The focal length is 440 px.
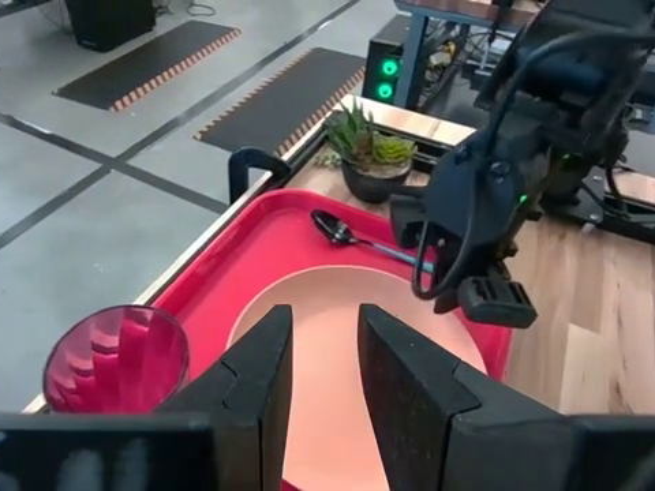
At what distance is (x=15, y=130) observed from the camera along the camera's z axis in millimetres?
2242

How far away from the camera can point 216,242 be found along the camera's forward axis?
552 mm

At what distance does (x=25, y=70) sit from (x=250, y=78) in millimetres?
1497

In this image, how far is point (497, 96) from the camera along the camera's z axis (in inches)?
12.79

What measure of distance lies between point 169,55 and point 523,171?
334.7 centimetres

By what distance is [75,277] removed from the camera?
5.181 ft

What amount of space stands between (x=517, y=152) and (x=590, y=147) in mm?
59

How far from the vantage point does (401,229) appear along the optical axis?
1.227 feet

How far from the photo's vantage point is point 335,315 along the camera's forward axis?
50.4 cm

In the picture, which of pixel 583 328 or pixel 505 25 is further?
pixel 505 25

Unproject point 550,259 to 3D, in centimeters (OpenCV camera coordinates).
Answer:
(29.8, 1.9, 62.0)

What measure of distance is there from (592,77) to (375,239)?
34.7 centimetres

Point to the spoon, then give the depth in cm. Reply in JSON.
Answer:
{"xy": [362, 239], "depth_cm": 59.5}

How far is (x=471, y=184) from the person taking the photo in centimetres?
29.4

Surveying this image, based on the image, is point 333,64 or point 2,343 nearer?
point 2,343

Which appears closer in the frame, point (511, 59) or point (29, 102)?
point (511, 59)

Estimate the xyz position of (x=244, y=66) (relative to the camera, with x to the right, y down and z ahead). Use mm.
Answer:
(-577, -1243, 3025)

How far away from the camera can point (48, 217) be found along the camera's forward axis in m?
1.795
